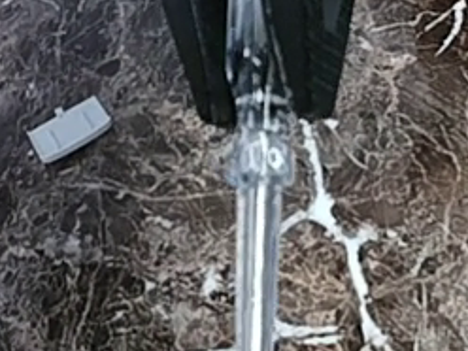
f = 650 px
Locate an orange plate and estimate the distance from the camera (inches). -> The camera can't see the orange plate from here.
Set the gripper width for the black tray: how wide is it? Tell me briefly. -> This image doesn't seem to have a black tray in it.
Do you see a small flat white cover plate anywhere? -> Yep
